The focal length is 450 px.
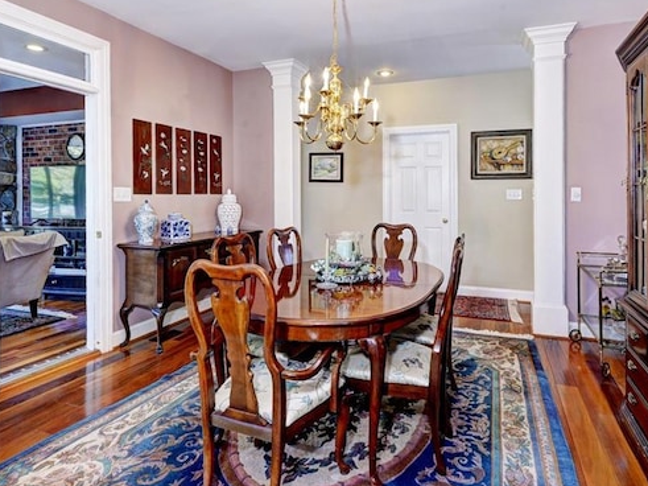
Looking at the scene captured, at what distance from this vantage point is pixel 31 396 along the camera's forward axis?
2715 millimetres

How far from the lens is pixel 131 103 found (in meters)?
3.73

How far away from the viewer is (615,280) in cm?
291

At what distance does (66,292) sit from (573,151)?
18.8ft

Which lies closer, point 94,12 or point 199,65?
point 94,12

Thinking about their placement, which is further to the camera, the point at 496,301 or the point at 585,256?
the point at 496,301

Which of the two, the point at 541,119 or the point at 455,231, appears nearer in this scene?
the point at 541,119

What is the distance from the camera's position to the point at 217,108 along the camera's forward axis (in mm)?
4734

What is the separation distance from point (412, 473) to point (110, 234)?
9.27 feet

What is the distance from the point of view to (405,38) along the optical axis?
155 inches

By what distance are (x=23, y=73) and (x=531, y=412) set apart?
3.65 m

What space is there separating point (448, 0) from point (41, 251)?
13.5ft

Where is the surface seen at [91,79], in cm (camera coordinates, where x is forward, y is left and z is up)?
(341, 172, 121)

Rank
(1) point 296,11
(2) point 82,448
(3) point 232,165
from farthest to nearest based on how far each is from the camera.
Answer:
(3) point 232,165, (1) point 296,11, (2) point 82,448

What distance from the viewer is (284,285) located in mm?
2279

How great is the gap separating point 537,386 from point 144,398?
93.0 inches

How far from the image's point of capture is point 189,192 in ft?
14.4

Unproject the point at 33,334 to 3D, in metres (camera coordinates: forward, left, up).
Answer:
(3.93, 2.47, -0.78)

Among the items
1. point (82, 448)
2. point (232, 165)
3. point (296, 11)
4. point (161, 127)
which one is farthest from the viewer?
point (232, 165)

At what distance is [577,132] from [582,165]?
0.90ft

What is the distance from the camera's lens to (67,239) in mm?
6292

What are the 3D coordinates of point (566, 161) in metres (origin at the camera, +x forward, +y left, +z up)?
(3.66, -2.01, 0.67)

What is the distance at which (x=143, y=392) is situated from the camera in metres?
2.75
